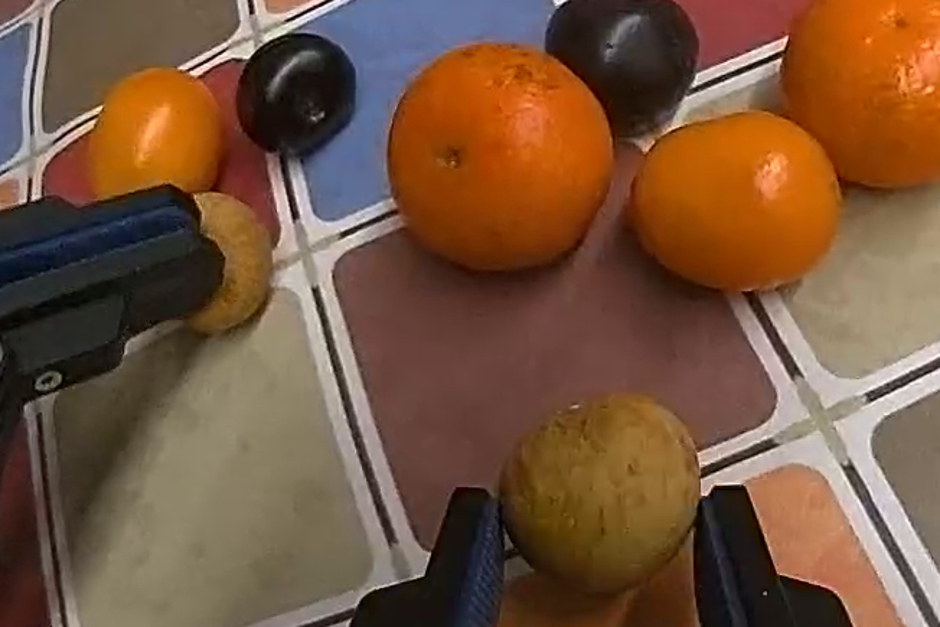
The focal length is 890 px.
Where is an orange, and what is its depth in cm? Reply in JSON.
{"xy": [499, 150], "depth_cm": 14.4}
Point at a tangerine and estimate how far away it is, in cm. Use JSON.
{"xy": [740, 196], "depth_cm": 14.2}
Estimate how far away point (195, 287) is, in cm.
14.6
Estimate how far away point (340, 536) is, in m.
0.151
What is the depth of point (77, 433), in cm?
17.1
